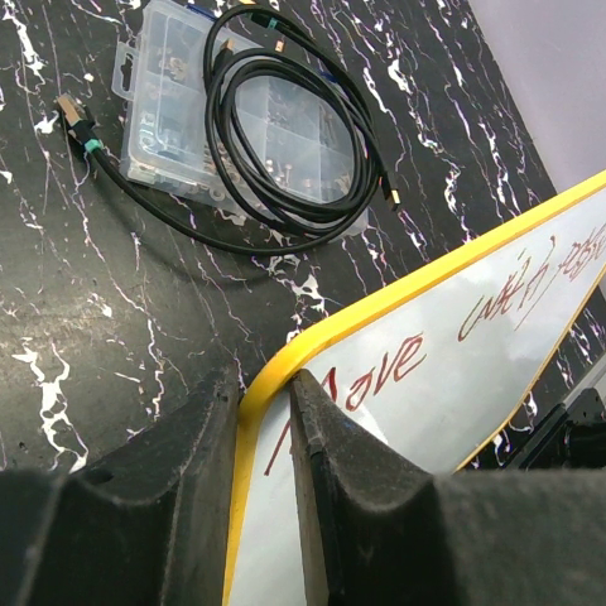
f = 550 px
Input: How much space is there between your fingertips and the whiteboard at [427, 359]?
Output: The fingertips are 9.3 cm from the whiteboard at [427, 359].
